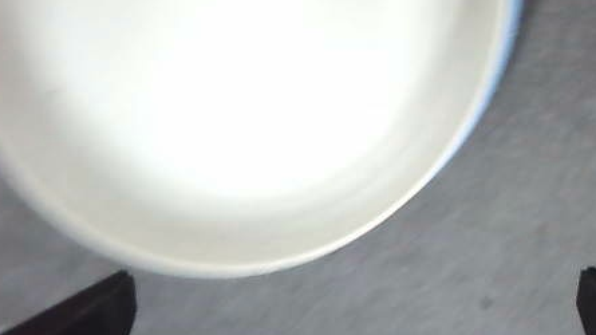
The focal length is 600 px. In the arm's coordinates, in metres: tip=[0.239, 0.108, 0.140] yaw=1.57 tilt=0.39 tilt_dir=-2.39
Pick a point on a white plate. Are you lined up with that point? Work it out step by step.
White plate: pixel (228, 38)
Spot straight below the gripper: (439, 191)
Gap right in the image ≈ -0.085 m
Gap up in the image ≈ 0.060 m
Image right, in the arm's axes = (cos(yaw), sin(yaw)) = (cos(1.57), sin(1.57)) = (0.001, 1.000)
Image up, in the arm's axes = (-sin(yaw), cos(yaw)) = (-1.000, 0.001)
Move = gap right · image right + gap up · image up = -0.085 · (0.001, 1.000) + 0.060 · (-1.000, 0.001) = (-0.060, -0.085) m
Goal = tip + move = (0.239, 0.108) + (-0.060, -0.085) = (0.179, 0.023) m
Length of the move = √((-0.060)² + (-0.085)²) = 0.104 m
Lined up (within 0.02 m)? 0.104 ≥ 0.02, so no
